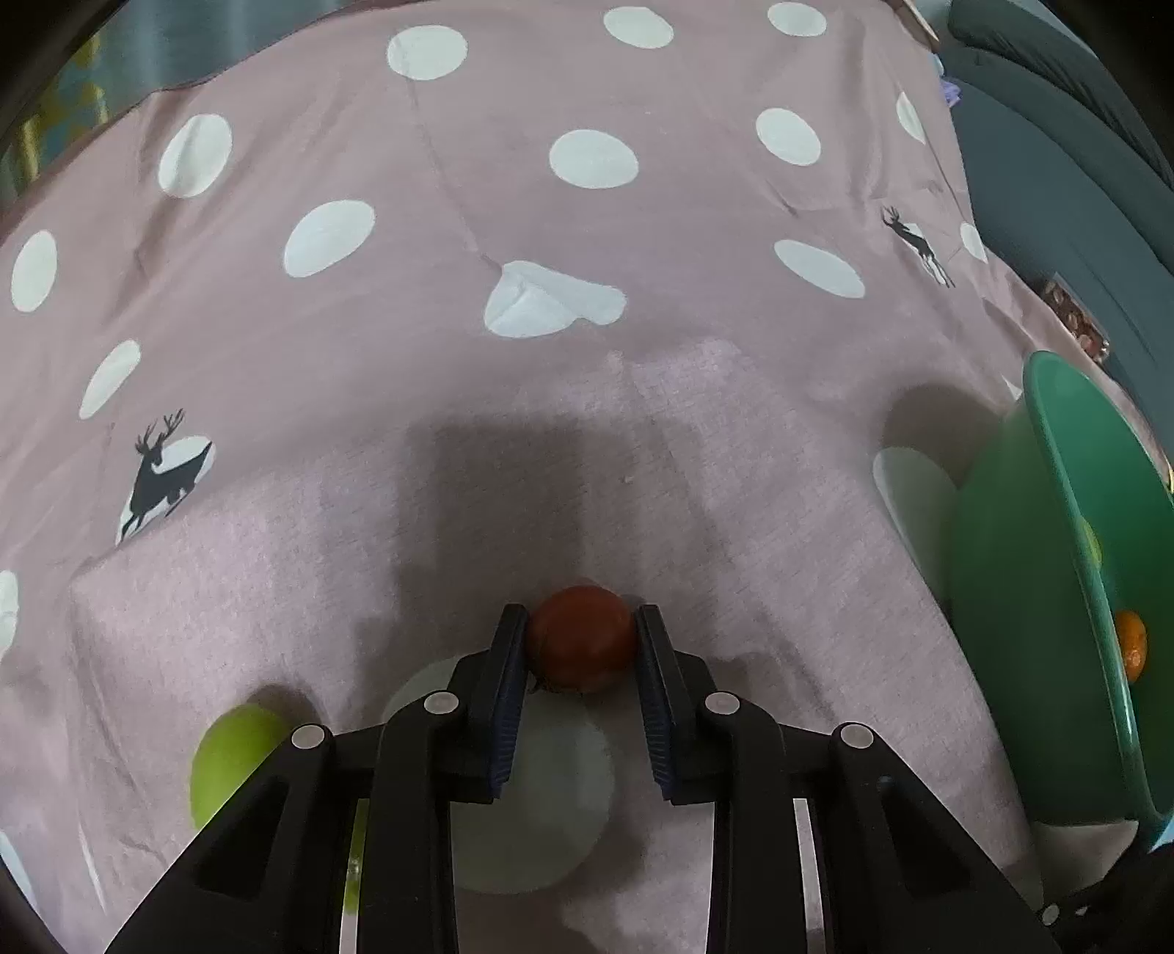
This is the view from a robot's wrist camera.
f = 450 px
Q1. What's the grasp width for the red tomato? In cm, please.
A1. 2.7

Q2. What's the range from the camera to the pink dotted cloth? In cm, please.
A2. 23.8

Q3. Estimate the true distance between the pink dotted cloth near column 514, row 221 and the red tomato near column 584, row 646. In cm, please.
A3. 25.1

